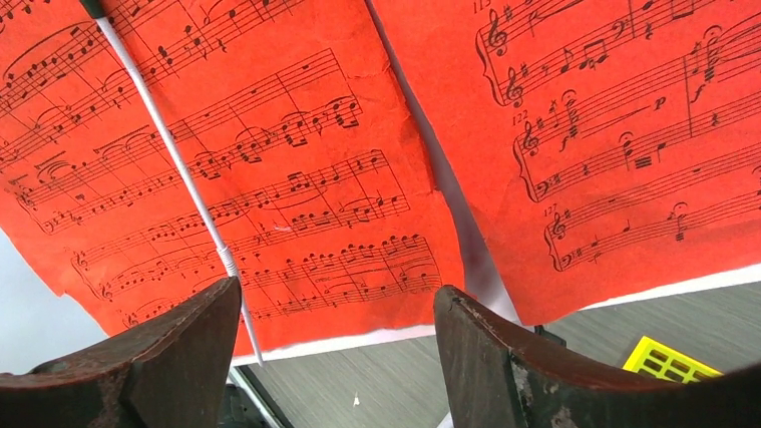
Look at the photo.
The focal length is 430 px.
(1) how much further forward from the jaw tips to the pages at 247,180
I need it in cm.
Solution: 4.3
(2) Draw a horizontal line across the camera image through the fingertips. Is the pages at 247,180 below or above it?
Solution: above
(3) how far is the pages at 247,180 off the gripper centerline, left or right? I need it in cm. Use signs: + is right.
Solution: -3.4
